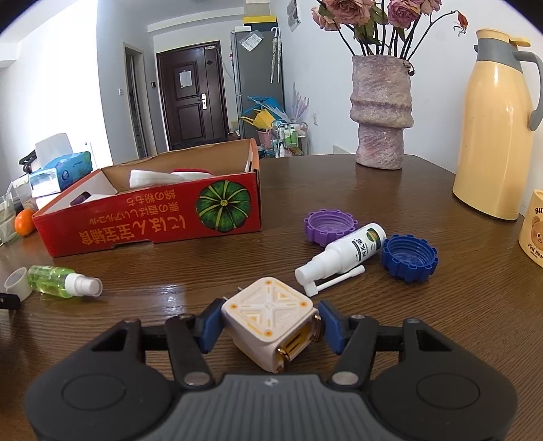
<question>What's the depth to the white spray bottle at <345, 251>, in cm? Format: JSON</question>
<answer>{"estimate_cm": 20}</answer>
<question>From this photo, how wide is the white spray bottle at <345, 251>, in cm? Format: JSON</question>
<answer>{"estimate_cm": 3}</answer>
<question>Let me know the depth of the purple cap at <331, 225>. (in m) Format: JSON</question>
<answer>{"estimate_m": 0.25}</answer>
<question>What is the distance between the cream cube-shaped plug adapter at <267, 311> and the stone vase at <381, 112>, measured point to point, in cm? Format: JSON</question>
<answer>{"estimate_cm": 45}</answer>
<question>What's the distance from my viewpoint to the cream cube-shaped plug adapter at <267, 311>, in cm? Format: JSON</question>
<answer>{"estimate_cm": 12}</answer>
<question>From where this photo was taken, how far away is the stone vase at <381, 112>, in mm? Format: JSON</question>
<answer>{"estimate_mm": 398}</answer>
